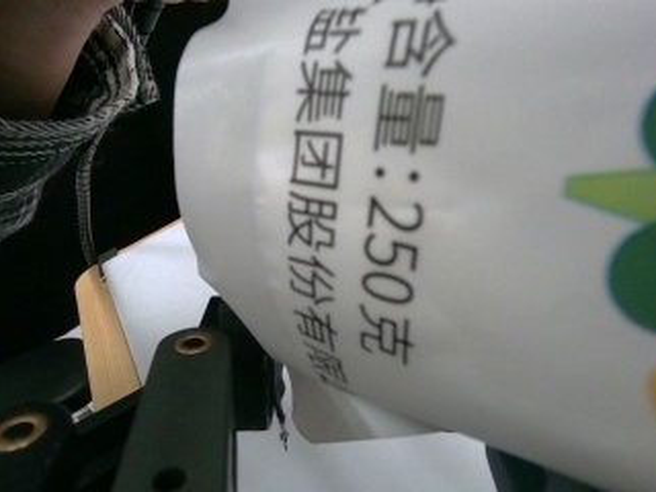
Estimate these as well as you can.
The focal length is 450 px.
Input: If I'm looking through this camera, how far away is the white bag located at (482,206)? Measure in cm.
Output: I'd estimate 5.0 cm.
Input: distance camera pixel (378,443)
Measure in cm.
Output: Estimated at 19.8 cm.
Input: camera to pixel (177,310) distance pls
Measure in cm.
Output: The camera is 31.4 cm from pixel (177,310).
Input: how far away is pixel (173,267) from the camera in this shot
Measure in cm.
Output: Around 35.8 cm.
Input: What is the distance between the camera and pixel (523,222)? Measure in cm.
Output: Somewhere near 4.8 cm.
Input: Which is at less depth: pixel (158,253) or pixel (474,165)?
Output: Pixel (474,165) is closest.
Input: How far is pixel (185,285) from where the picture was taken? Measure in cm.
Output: Somewhere near 33.3 cm.
